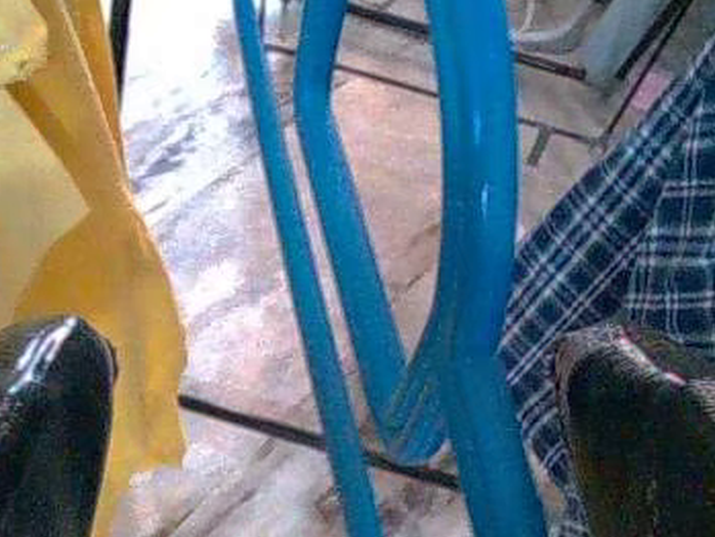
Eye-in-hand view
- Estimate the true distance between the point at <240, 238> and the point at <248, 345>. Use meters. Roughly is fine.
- 0.16 meters.
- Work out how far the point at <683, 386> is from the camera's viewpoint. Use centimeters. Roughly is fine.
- 8 centimeters.
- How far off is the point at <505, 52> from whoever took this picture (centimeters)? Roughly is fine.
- 12 centimeters.
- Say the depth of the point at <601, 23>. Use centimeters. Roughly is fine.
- 130 centimeters.
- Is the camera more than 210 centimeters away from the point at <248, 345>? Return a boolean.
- False
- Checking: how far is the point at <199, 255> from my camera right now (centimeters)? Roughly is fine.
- 103 centimeters.
